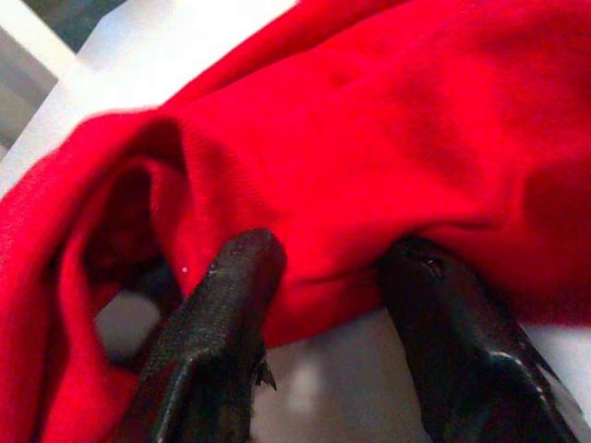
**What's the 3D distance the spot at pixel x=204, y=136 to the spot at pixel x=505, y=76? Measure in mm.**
74 mm

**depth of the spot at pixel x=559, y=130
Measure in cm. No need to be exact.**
7 cm

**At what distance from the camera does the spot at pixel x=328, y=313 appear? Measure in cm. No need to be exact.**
10 cm

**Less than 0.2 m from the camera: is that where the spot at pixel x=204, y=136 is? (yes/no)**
yes

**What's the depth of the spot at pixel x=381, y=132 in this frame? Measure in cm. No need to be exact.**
9 cm

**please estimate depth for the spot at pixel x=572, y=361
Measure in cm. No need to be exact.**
7 cm

